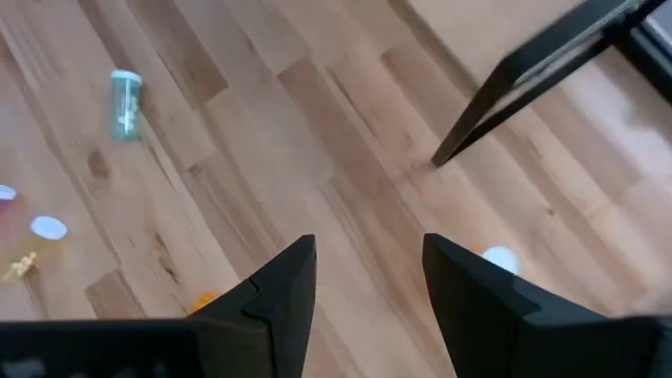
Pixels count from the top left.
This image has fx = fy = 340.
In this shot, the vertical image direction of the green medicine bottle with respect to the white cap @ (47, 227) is up.
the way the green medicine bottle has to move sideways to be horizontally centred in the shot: right.
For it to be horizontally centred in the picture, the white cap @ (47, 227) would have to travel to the right.
